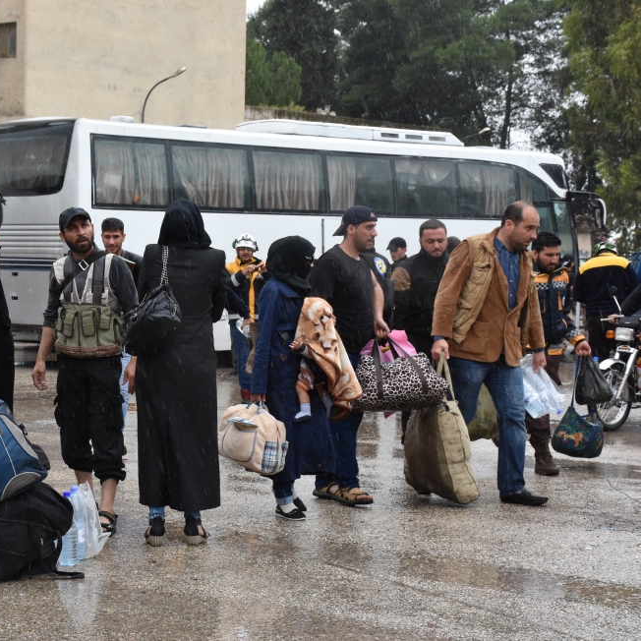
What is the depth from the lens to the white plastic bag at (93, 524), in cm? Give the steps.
Edges: (86, 481), (94, 555)
Physical span across the view ≈ 37.8 cm
Apparent span = √((94 - 86)² + (555 - 481)²) = 74 px
Focal length ≈ 1260 px
Distance from the camera = focal length · physical span / apparent span = 1260 · 37.8 / 74 = 643.6 cm
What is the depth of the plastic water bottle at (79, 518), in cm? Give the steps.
Edges: (74, 485), (84, 559)
Physical span across the view ≈ 37.5 cm
Apparent span = √((84 - 74)² + (559 - 485)²) = 75 px
Distance from the camera = focal length · physical span / apparent span = 1260 · 37.5 / 75 = 630.0 cm
